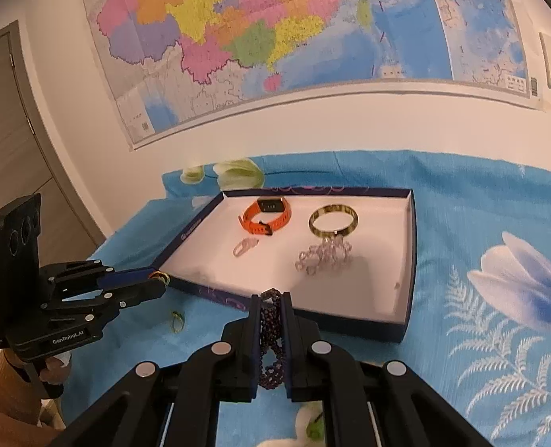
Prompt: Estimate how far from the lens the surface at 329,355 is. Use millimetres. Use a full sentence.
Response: In camera coordinates, the surface at 329,355 has a depth of 67 mm.

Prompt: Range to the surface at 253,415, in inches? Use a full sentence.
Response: The distance from the camera to the surface at 253,415 is 5.6 in.

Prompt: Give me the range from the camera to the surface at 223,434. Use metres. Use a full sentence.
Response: The distance between the lens and the surface at 223,434 is 0.131 m.

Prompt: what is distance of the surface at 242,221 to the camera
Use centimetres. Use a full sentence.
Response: The surface at 242,221 has a depth from the camera of 33.2 cm.

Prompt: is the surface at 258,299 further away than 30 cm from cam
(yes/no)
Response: no

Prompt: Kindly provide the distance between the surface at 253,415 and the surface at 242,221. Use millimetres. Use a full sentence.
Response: The actual distance between the surface at 253,415 and the surface at 242,221 is close to 242 mm.

